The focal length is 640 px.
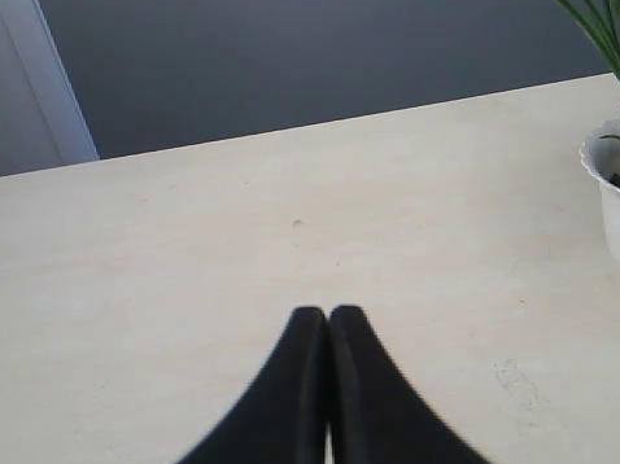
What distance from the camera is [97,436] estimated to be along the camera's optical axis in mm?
386

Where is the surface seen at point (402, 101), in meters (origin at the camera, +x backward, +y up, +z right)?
(-1.032, 0.214, 0.152)

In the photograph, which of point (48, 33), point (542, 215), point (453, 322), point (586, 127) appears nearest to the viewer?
point (453, 322)

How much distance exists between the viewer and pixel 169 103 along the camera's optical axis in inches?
40.12

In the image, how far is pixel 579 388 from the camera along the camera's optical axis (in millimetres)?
355

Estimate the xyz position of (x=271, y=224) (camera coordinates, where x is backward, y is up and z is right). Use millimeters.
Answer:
(-548, 6, -33)

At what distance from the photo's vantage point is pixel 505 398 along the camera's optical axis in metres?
0.357

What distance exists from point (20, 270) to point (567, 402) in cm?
44.4

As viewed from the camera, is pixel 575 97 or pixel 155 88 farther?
pixel 155 88

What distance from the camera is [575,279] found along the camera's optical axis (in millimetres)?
427

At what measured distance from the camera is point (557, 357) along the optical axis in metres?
0.375

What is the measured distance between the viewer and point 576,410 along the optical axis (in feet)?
1.128

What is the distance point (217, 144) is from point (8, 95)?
479 millimetres

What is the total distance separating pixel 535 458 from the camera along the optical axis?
0.325m

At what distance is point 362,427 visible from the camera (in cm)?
7.8

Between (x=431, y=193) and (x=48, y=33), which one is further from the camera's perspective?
(x=48, y=33)

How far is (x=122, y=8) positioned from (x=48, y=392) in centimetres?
68.9

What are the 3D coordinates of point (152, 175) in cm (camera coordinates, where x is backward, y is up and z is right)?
(-66.8, 5.9, -16.5)

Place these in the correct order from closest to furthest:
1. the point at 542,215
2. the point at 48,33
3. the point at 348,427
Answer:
the point at 348,427 → the point at 542,215 → the point at 48,33

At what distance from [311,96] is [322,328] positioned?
36.93 inches

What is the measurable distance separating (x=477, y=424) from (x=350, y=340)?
0.272 m

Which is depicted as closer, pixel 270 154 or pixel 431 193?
pixel 431 193

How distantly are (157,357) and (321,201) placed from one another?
0.205 m
